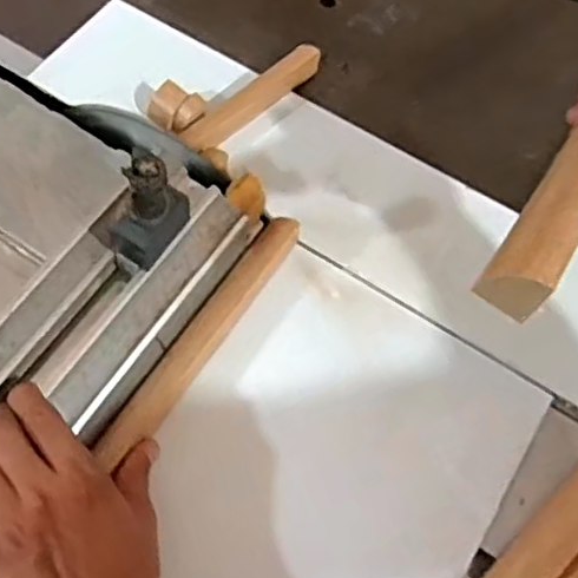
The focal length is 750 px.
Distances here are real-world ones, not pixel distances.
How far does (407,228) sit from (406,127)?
101 mm

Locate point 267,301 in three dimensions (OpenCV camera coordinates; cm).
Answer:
(-1.7, 0.9, 52.2)

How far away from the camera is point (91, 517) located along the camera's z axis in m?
0.382

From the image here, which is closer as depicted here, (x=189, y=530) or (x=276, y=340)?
(x=189, y=530)

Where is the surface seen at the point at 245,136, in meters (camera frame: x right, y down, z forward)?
(-0.037, -0.123, 0.600)

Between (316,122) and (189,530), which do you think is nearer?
(189,530)

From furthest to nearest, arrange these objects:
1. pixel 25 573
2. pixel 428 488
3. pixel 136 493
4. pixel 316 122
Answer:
pixel 316 122, pixel 428 488, pixel 136 493, pixel 25 573

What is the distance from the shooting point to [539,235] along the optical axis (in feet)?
1.159

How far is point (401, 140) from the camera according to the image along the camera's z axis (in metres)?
0.626

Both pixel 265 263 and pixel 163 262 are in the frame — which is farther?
pixel 265 263

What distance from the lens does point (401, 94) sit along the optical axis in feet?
2.119

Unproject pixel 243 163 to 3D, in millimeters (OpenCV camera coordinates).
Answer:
(-37, -98, 582)

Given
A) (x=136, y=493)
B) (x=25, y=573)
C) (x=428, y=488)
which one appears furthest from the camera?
(x=428, y=488)

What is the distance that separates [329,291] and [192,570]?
0.211 metres

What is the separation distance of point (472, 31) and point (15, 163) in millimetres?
409

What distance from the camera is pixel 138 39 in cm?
62.9

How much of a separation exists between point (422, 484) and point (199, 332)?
174 millimetres

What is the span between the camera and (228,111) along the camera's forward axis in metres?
0.616

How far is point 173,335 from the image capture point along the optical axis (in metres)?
0.492

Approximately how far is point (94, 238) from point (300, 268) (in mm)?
152

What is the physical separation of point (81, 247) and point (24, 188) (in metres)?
0.129

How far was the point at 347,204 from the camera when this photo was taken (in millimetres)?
582

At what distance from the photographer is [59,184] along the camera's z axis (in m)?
0.562
